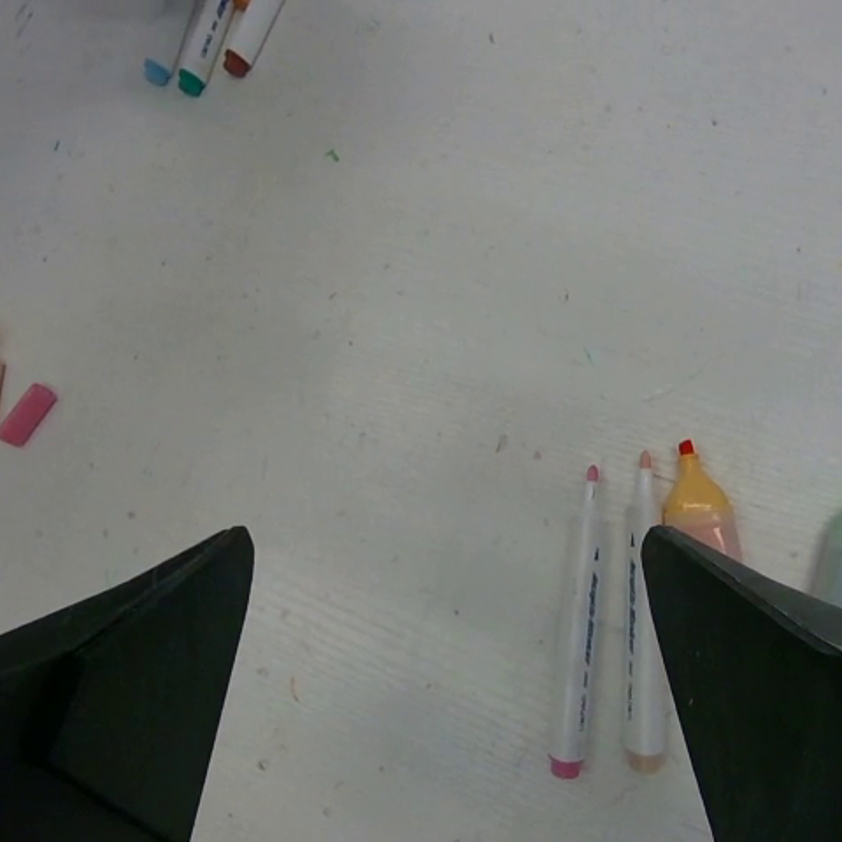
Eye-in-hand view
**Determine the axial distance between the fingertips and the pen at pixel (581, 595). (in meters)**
0.036 m

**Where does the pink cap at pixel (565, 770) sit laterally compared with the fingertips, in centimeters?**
4.2 cm right

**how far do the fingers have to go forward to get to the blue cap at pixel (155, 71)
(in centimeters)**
27.7 cm

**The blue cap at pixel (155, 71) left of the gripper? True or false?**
true

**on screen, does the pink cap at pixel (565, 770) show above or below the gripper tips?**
below

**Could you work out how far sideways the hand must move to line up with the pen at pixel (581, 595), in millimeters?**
50 mm right

